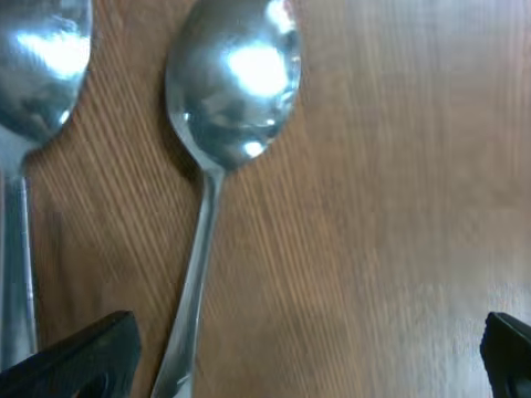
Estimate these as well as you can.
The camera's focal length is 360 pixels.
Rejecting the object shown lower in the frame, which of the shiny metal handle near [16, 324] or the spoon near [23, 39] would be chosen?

the spoon

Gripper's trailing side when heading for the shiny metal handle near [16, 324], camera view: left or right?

right

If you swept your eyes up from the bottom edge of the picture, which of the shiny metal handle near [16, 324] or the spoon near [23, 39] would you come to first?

the shiny metal handle

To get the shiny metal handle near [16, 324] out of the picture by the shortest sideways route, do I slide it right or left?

left

